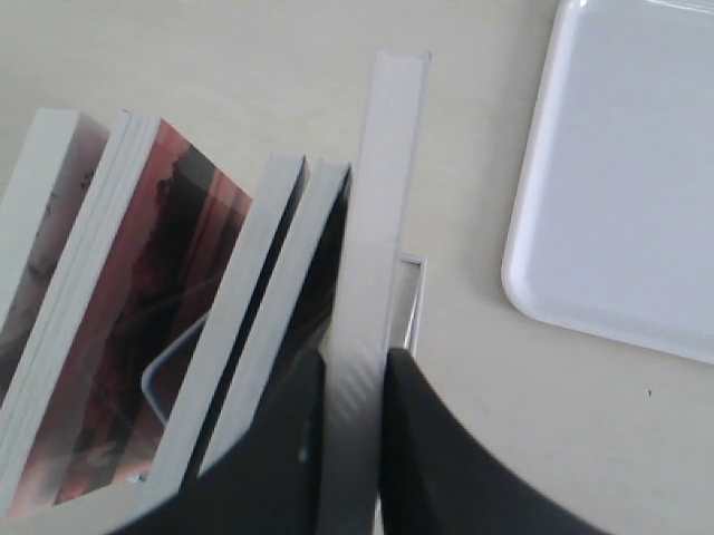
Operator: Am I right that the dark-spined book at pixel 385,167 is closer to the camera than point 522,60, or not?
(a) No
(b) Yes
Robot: b
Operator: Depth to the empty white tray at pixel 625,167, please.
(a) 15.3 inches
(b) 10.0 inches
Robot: a
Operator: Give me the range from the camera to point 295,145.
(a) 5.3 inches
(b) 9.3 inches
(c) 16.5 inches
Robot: c
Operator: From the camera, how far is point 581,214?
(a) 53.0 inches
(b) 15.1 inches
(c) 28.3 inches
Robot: b
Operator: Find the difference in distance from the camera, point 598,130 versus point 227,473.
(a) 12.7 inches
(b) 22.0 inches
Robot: a
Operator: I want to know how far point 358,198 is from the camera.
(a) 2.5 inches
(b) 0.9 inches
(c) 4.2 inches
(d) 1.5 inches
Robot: c
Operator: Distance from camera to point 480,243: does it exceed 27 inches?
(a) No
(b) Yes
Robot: a
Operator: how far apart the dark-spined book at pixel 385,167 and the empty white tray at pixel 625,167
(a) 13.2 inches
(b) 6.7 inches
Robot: a
